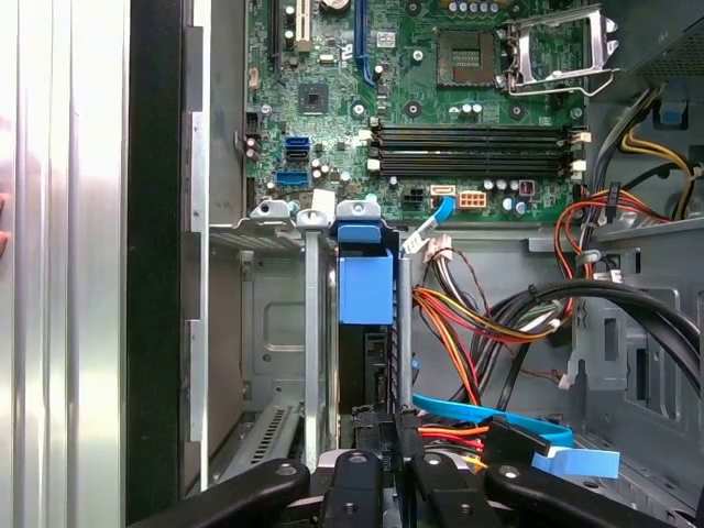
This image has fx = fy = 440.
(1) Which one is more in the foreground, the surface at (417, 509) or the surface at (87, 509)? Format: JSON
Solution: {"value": "surface at (417, 509)"}
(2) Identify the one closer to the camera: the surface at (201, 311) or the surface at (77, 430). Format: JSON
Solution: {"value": "surface at (201, 311)"}
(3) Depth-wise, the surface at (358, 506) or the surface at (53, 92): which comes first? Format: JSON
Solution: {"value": "surface at (358, 506)"}
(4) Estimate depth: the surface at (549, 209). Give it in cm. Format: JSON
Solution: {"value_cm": 31.5}
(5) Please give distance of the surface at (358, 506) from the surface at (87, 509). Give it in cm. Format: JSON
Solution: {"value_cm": 34.1}
